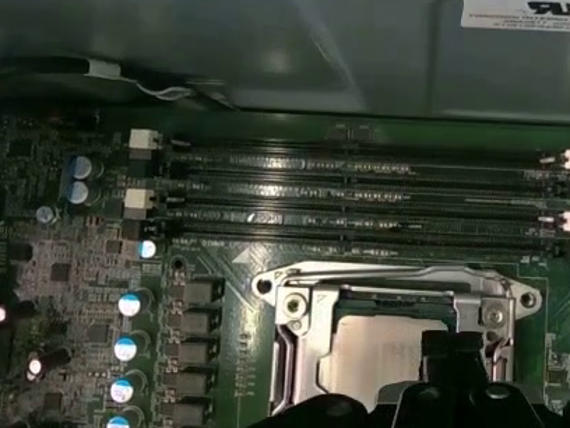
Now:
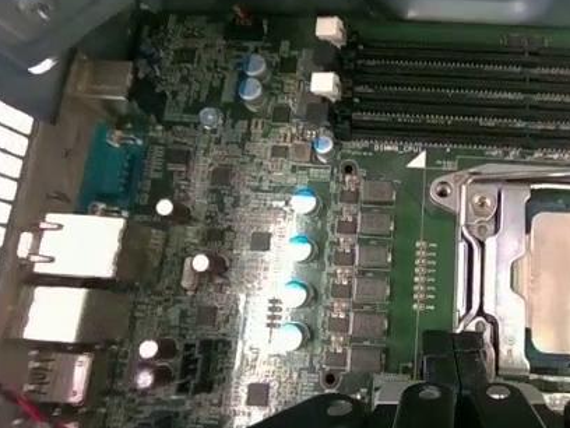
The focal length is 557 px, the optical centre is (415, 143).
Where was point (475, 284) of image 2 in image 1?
[287, 377]
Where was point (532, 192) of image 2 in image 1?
[343, 292]
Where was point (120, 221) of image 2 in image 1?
out of view
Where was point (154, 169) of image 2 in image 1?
out of view
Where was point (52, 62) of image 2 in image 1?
out of view
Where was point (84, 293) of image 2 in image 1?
out of view
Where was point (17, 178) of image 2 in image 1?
out of view
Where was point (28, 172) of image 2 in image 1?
out of view
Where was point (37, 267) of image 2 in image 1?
out of view
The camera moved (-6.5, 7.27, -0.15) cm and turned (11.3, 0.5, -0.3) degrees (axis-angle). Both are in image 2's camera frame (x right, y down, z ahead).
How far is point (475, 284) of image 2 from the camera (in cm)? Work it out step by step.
Match in image 1: (287, 377)
Lens distortion: small
Without the rotation = (287, 377) rotated by (-11.3, -0.5, 0.3) degrees = (265, 520)
Shift in y = 520 - 284 = 236 px
Pixels from centre = 520 - 143 = 377 px
Depth = (focal length * move down - pixels from centre * move ahead) / shift = (557 * 7.27 - 377 * (-0.15)) / 236 = (4049.39 - (-56.55)) / 236 = 4105.94 / 236 = 17.4 cm
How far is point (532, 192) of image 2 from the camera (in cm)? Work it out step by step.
Match in image 1: (343, 292)
Lens distortion: small
Without the rotation = (343, 292) rotated by (-11.3, -0.5, 0.3) degrees = (331, 418)
Shift in y = 418 - 192 = 226 px
Pixels from centre = 418 - 143 = 275 px
Depth = (focal length * move down - pixels from centre * move ahead) / shift = (557 * 7.27 - 275 * (-0.15)) / 226 = (4049.39 - (-41.25)) / 226 = 4090.64 / 226 = 18.1 cm
